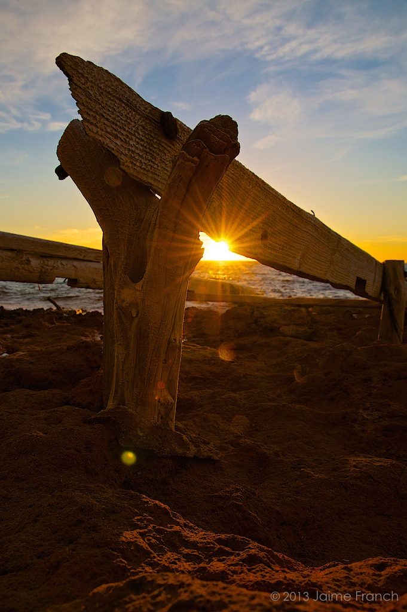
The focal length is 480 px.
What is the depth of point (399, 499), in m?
1.013
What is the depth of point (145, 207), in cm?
109.4
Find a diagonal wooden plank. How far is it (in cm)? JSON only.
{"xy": [232, 195], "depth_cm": 128.5}
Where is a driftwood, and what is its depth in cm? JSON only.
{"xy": [148, 271], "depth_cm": 102.6}
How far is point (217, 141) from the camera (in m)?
0.923
